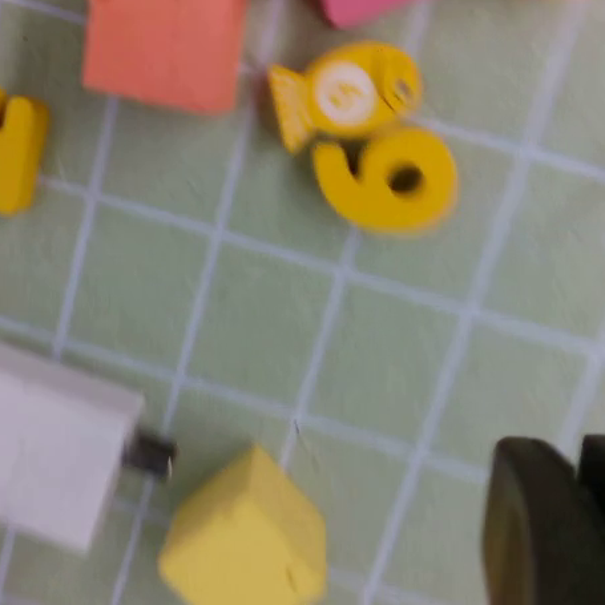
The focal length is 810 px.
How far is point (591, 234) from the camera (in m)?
0.231
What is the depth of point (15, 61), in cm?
23.4
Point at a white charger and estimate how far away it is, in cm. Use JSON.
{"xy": [33, 459], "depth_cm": 24.8}
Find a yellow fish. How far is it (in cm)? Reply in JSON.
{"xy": [345, 92], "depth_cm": 21.8}
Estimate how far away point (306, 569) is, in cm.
22.4
